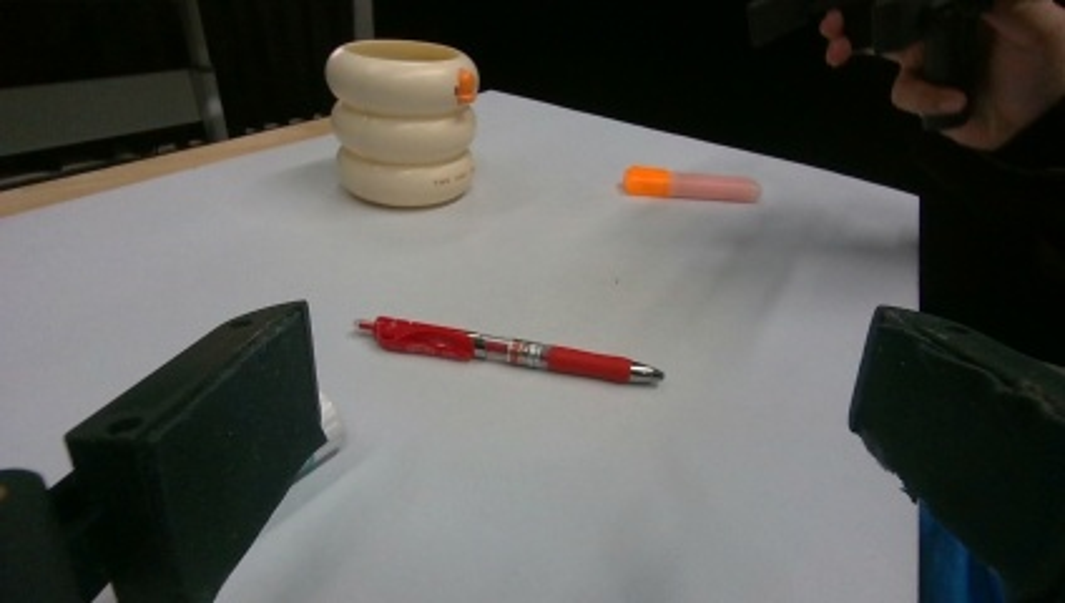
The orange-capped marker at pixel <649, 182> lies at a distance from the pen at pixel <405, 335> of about 0.274 m.
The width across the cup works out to 0.098 m.
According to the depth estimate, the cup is 0.344 m from the camera.
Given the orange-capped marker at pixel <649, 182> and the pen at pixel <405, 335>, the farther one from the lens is the orange-capped marker.
